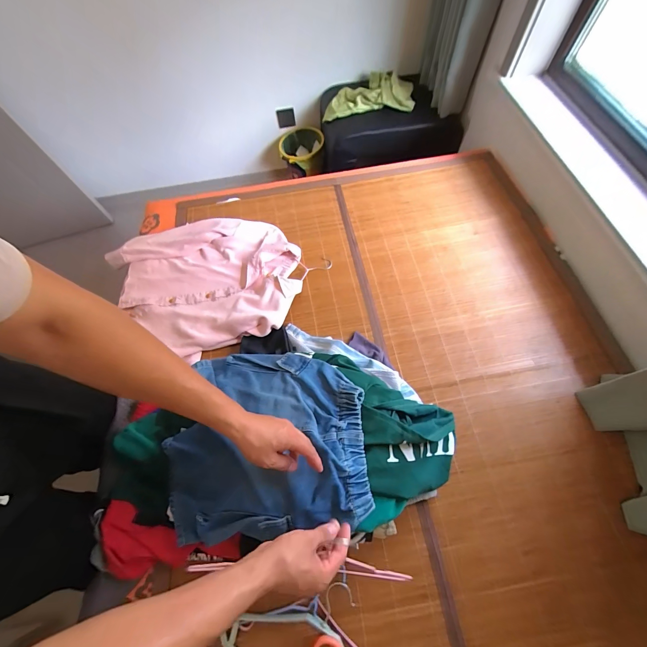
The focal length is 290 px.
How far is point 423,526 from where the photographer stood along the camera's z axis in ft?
2.091

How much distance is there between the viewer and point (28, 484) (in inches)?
20.84

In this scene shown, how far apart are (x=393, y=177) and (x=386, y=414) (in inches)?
36.61

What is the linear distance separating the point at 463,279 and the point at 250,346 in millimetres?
677

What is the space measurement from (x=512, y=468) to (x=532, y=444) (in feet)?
0.258

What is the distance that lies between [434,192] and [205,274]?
876 mm

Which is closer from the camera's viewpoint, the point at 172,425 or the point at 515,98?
the point at 172,425

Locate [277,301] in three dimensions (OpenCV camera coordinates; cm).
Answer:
(-12.8, -6.2, 80.8)

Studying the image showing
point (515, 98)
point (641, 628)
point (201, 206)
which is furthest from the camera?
point (515, 98)

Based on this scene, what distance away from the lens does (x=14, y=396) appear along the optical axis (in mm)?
478

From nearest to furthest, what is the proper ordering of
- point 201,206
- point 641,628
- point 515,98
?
point 641,628 < point 201,206 < point 515,98

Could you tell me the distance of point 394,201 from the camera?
1.044 metres

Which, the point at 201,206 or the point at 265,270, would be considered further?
the point at 201,206

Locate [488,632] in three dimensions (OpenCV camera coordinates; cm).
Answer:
(31.8, 59.6, 55.5)

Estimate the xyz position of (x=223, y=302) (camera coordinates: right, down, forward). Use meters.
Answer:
(-0.293, -0.061, 0.842)

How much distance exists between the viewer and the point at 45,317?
0.282 meters

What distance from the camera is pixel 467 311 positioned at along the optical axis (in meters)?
0.853

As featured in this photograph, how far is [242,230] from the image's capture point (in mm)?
947

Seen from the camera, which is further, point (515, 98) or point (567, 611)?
point (515, 98)

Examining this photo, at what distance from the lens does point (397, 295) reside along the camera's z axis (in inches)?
34.80

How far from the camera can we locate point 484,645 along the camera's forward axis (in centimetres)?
54.7

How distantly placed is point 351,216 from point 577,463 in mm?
940

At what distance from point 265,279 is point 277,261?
0.098m
